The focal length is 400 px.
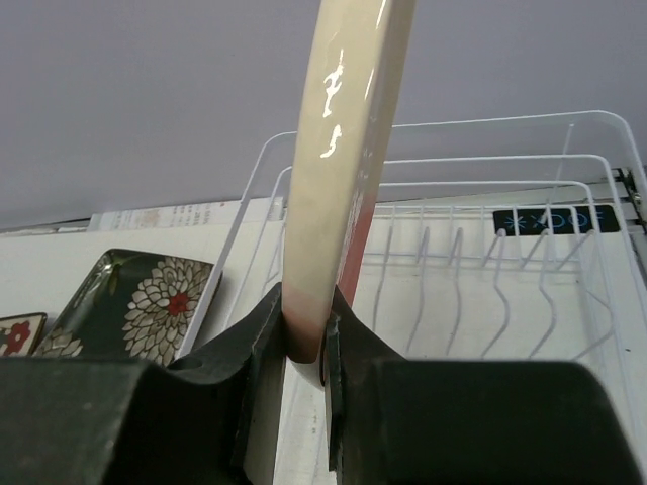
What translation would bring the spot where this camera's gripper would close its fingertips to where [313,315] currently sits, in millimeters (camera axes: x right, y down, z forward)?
(4, 1, -44)

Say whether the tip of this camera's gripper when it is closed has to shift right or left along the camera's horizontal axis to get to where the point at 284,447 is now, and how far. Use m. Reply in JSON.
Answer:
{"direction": "left", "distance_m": 0.027}

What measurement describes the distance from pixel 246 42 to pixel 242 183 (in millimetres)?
198

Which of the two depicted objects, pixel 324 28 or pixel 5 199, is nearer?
pixel 324 28

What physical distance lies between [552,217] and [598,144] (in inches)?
3.32

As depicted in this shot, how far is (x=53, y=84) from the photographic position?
422mm

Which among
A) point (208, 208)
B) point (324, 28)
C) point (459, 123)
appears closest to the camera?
point (324, 28)

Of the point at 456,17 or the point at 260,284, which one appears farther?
the point at 260,284

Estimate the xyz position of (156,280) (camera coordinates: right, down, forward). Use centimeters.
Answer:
(-20.1, 3.8, 47.3)

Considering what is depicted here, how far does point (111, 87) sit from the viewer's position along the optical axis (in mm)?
417

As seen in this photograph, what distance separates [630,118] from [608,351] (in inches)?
8.60

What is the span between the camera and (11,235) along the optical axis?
634 mm

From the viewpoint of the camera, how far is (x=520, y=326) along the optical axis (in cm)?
34.3

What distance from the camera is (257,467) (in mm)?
79

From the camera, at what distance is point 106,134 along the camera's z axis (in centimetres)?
47.7

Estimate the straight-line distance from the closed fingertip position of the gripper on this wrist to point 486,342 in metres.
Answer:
0.253

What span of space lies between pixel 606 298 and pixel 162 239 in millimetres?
505

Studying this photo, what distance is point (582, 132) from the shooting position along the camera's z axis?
0.381 m

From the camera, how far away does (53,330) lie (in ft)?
1.485

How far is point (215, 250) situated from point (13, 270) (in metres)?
0.336

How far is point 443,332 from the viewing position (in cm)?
35.8

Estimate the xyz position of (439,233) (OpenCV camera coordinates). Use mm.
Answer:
(123, -15, 421)

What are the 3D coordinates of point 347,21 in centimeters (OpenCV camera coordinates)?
(0.4, -4.3, 7.5)

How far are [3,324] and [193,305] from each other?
267mm

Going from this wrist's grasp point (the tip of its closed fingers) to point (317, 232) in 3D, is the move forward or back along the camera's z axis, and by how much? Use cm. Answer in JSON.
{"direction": "back", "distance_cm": 5.8}

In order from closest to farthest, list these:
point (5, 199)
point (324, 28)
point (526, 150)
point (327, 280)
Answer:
1. point (324, 28)
2. point (327, 280)
3. point (526, 150)
4. point (5, 199)

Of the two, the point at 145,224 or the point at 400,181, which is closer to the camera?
the point at 400,181
